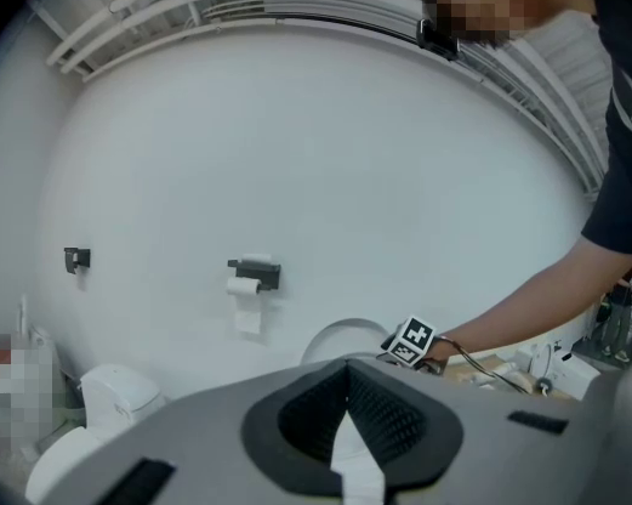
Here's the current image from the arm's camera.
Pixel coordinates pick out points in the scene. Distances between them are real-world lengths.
(1) Can you estimate how far point column 501, row 233 is from point column 421, row 203?
Solution: approximately 576 millimetres
(2) Depth to point column 263, row 219, please.
Solution: approximately 695 millimetres
(3) Estimate the distance between the camera and point column 258, row 204.
Solution: approximately 697 millimetres
(4) Is point column 400, row 402 further back in the scene than point column 501, row 233? True or false?
Solution: false
(5) Tell me the distance from the viewpoint to point column 460, row 293.
Solution: approximately 701 millimetres
